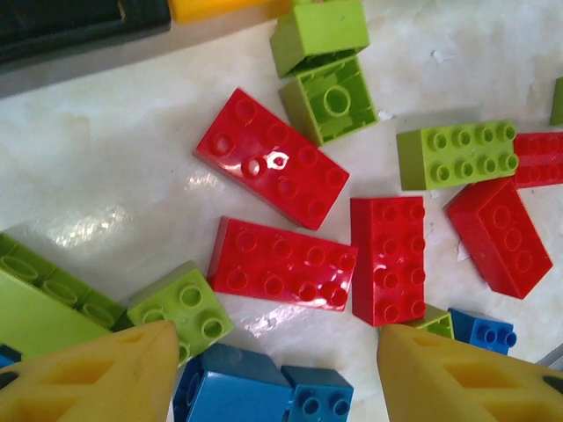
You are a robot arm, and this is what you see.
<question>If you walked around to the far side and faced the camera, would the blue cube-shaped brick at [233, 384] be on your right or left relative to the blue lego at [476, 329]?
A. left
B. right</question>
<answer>B</answer>
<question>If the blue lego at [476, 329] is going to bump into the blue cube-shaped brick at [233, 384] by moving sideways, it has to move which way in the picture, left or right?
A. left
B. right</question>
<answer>A</answer>
